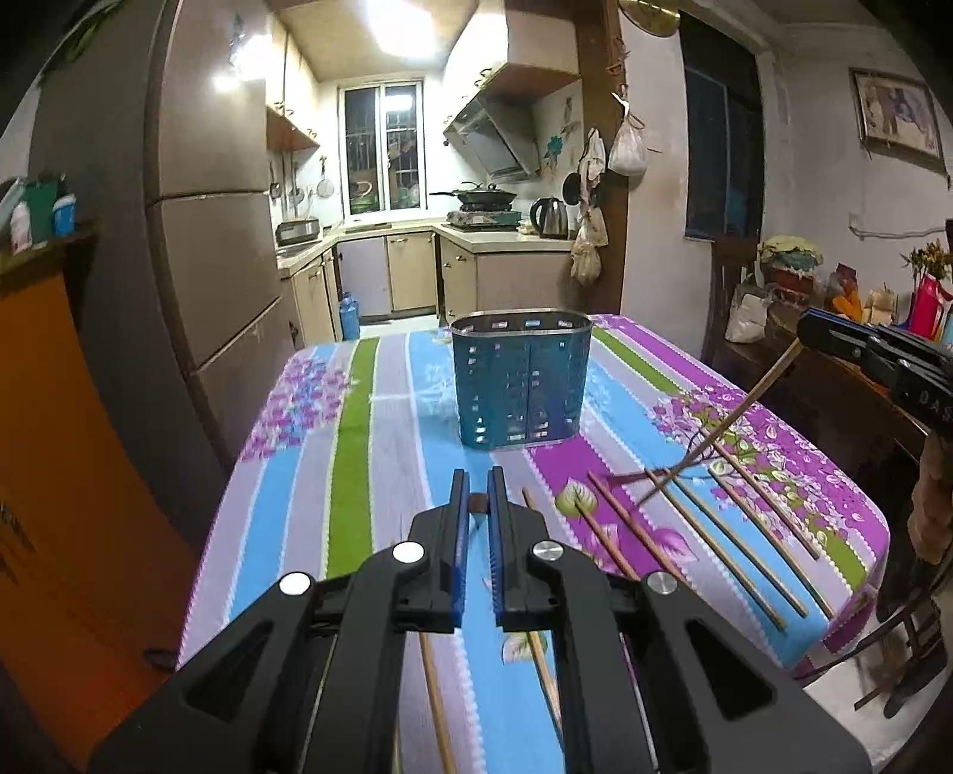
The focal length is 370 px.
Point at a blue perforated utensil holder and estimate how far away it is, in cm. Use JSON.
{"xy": [517, 364], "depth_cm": 36.7}
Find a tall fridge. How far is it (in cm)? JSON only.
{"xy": [167, 390], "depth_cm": 56.5}
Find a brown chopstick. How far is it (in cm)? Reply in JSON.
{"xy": [739, 501], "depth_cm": 30.5}
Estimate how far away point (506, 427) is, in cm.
40.5
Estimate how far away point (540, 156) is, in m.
1.844
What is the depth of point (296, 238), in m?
2.481
